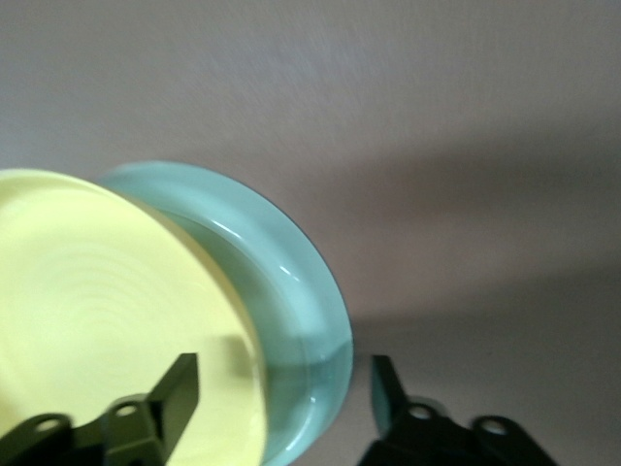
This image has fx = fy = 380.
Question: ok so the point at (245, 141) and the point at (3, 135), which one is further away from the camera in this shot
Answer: the point at (3, 135)

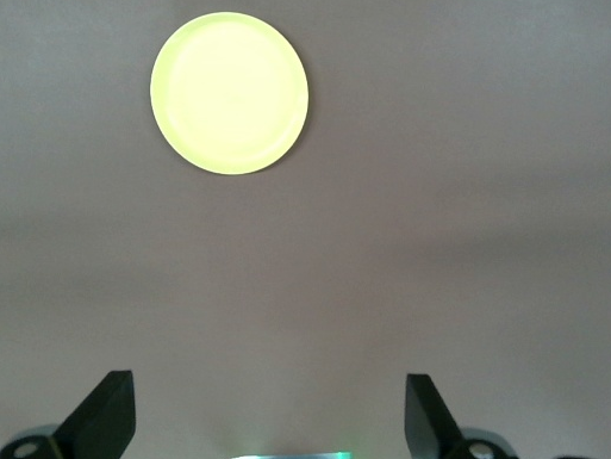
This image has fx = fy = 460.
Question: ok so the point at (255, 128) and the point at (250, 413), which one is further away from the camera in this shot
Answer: the point at (250, 413)

